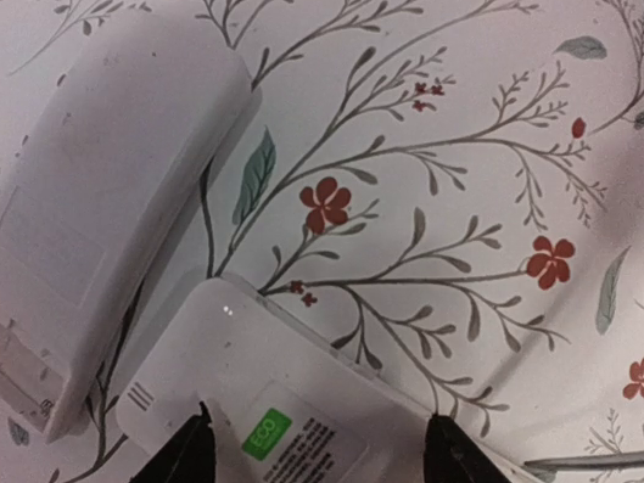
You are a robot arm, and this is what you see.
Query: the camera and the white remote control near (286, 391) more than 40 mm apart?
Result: Yes.
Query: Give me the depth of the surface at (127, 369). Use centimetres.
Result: 11.3 cm.
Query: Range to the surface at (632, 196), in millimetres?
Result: 120 mm.
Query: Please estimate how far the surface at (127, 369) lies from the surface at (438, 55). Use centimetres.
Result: 13.9 cm.
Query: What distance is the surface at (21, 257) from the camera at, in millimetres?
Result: 97 mm.
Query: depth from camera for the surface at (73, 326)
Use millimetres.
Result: 96 mm.
